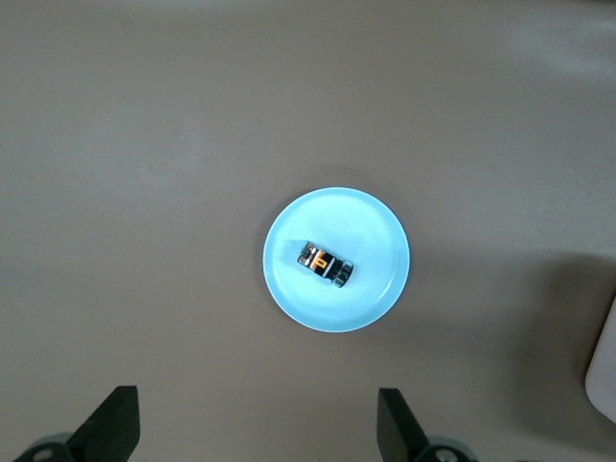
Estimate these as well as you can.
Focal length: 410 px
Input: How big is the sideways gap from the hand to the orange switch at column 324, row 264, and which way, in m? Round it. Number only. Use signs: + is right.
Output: 0.06
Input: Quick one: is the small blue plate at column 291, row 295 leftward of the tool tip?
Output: no
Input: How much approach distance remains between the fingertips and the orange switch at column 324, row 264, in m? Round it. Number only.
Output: 0.34
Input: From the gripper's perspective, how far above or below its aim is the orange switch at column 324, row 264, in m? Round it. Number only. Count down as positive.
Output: -0.02
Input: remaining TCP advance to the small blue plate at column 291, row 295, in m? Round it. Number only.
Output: 0.37
